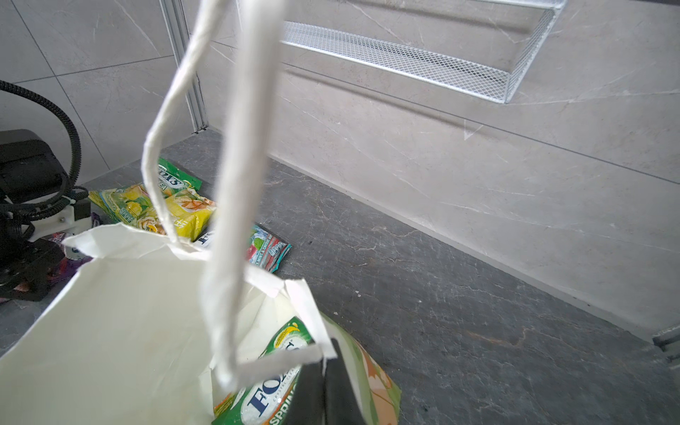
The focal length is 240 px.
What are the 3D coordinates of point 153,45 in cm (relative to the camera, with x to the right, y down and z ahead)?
(-44.1, -40.4, 61.2)

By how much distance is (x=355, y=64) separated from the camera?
45.9 cm

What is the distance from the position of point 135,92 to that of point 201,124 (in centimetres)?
19.1

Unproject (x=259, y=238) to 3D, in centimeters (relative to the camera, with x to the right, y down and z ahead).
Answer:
(-11.9, 4.4, 43.5)

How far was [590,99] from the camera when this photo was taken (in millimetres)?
322

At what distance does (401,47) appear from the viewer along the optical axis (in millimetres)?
390

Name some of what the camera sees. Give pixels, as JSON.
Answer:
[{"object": "paper bag", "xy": [110, 331]}]

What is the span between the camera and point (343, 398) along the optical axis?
0.205 feet

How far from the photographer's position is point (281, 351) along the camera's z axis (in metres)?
0.082

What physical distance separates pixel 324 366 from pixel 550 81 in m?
0.464

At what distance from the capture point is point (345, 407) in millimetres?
60

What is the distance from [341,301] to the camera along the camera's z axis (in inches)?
15.72

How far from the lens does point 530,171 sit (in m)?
0.399

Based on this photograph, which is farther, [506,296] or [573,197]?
[506,296]

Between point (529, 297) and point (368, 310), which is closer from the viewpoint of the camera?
point (368, 310)

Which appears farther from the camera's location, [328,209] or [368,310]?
[328,209]

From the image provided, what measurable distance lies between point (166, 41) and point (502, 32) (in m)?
0.759

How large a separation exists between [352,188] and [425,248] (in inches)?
8.93
